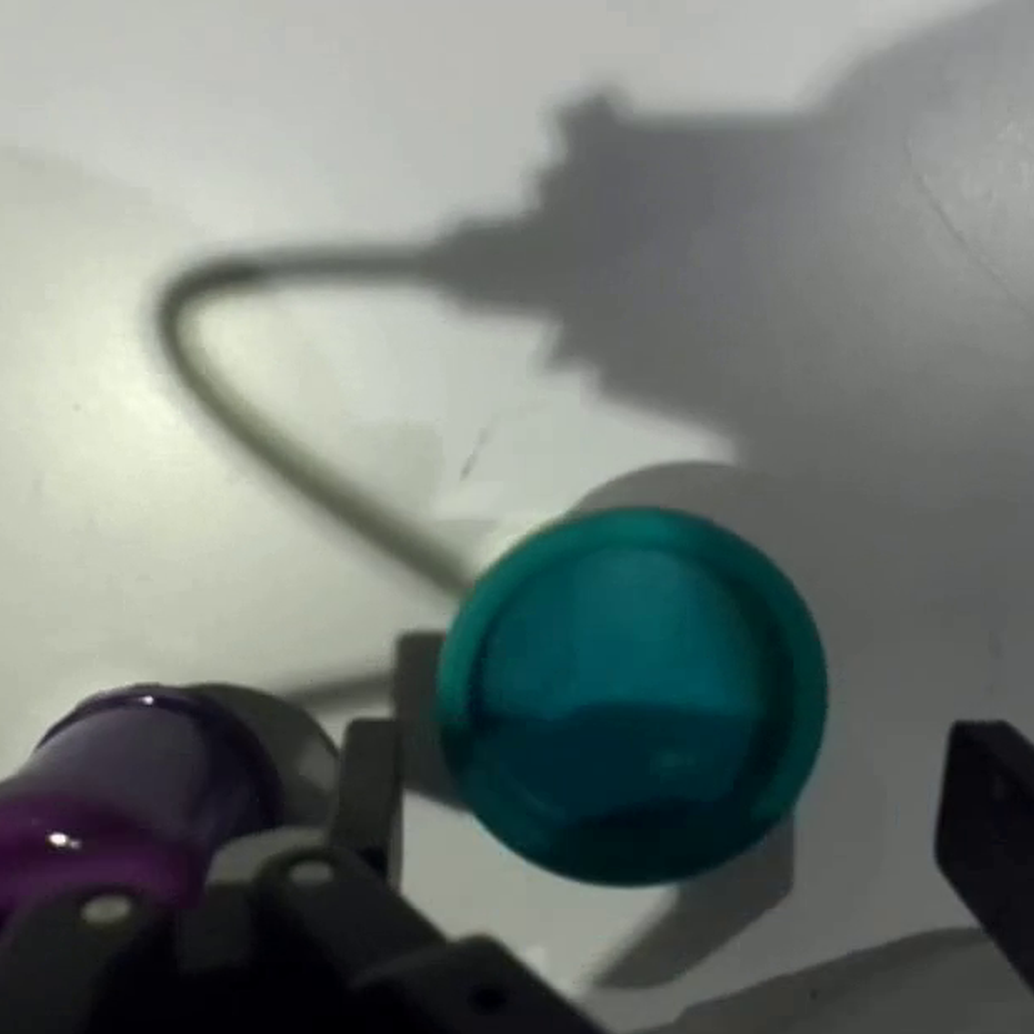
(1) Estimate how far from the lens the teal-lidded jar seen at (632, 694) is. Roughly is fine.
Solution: The depth is 0.16 m.
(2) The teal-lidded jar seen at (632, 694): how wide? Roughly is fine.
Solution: 0.05 m wide.
